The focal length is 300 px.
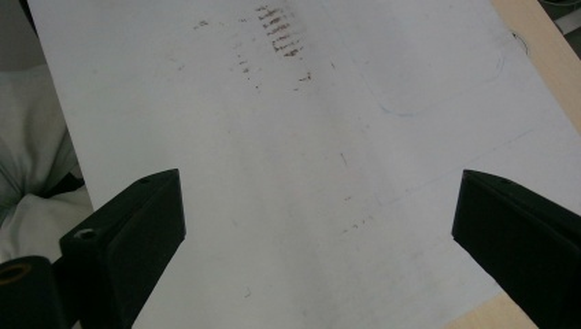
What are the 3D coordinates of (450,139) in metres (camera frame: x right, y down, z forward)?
(0.172, -0.027, 0.319)

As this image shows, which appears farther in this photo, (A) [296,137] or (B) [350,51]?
(B) [350,51]

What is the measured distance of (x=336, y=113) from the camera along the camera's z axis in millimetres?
315

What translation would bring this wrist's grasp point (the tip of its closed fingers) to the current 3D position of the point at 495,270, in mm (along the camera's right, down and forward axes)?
(46, 22, -33)

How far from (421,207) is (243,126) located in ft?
0.648

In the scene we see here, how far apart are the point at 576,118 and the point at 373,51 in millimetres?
268

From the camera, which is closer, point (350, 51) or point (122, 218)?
point (122, 218)

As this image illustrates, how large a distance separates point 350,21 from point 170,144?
0.798 feet

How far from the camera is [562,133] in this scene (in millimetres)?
333

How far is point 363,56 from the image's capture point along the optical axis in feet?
1.098

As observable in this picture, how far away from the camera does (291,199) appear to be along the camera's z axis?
0.290 meters

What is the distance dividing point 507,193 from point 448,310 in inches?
10.13

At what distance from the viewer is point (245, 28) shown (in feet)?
1.083

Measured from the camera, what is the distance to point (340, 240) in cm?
28.4

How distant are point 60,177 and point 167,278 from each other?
34.8cm

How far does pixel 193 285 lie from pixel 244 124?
159 mm

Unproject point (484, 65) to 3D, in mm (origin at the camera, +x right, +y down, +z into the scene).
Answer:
(227, -116, 346)

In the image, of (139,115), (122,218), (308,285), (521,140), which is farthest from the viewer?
(521,140)

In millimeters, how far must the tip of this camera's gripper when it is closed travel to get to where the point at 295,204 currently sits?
180

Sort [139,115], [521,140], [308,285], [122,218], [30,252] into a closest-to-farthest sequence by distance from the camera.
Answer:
[122,218] < [308,285] < [139,115] < [521,140] < [30,252]

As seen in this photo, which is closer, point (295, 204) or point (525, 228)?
point (525, 228)

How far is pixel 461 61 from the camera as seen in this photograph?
1.130ft

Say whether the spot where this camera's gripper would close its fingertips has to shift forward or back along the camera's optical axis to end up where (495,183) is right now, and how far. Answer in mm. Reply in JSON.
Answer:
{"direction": "back", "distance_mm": 31}

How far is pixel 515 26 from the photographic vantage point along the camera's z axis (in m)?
0.389

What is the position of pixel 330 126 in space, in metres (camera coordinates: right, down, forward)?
(0.043, -0.039, 0.311)

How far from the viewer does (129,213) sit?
0.223ft

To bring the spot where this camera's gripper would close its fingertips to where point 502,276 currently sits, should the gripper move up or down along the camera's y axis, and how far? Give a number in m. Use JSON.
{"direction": "down", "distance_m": 0.023}
